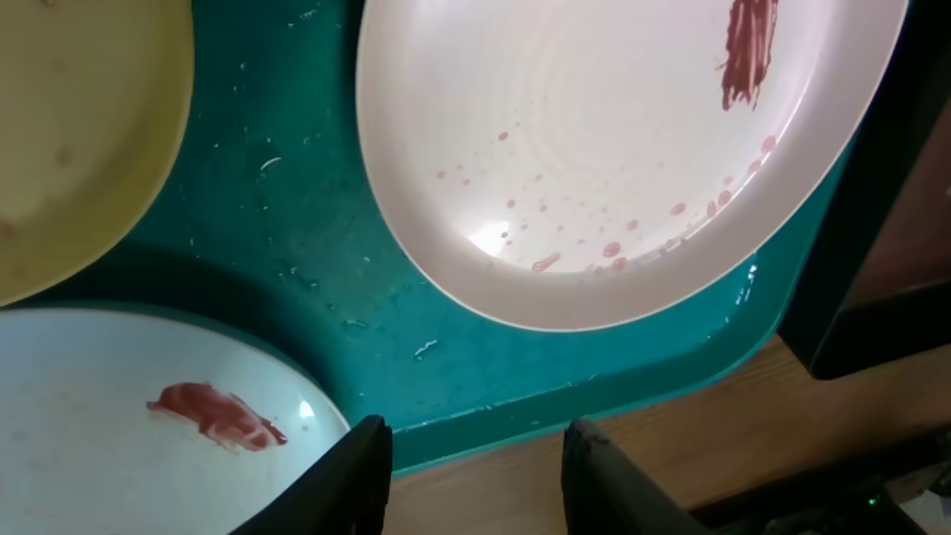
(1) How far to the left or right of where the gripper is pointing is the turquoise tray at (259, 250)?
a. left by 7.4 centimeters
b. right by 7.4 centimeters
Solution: a
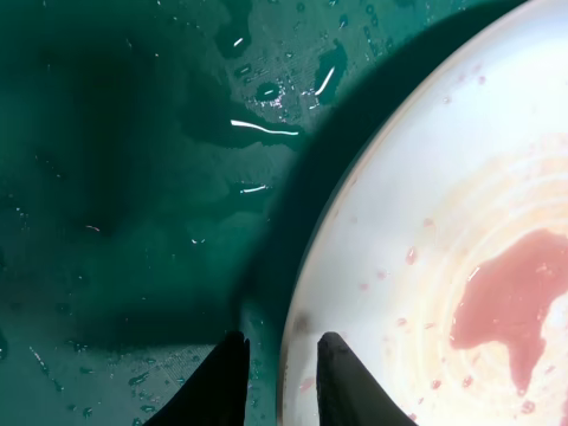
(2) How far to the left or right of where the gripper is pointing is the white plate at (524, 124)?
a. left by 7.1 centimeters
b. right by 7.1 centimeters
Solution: b
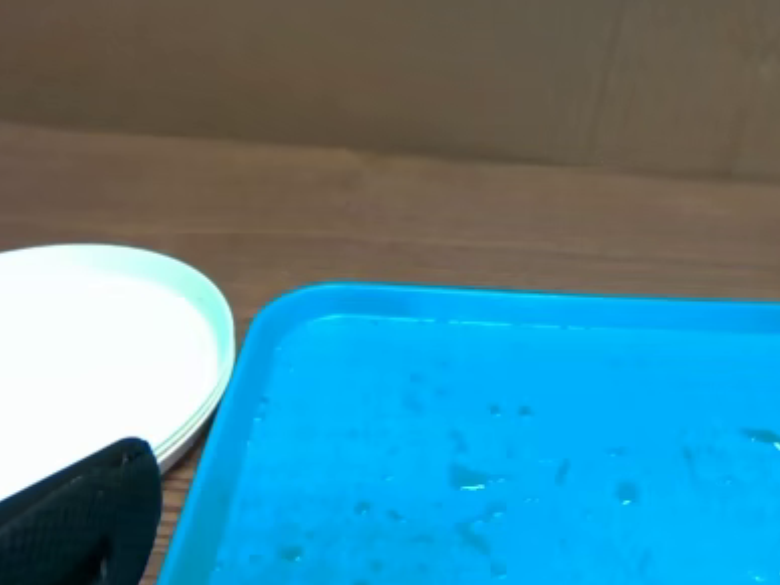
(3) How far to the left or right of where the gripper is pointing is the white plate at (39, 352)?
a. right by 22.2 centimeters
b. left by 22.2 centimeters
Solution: b
